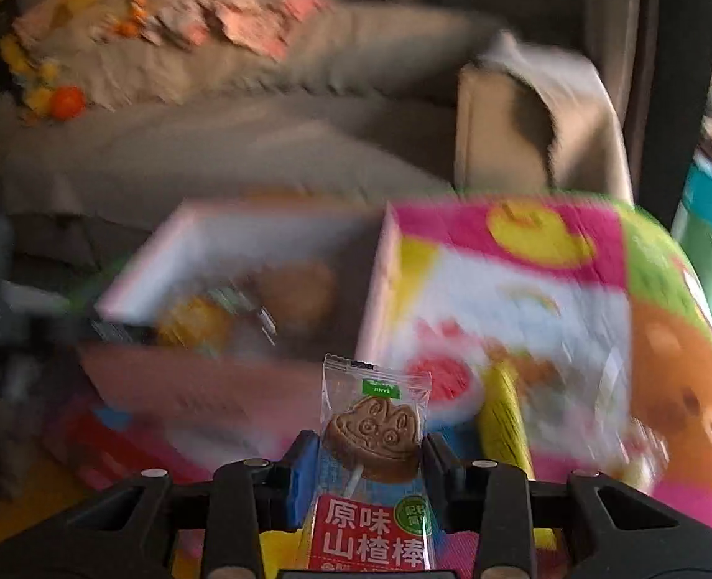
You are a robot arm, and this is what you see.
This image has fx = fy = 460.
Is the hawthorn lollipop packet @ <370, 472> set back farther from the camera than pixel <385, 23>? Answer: no
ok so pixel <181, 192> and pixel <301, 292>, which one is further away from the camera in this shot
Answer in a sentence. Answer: The more distant is pixel <181, 192>.
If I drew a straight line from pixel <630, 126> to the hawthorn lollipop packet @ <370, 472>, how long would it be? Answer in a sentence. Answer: I'd say 109.0 cm.
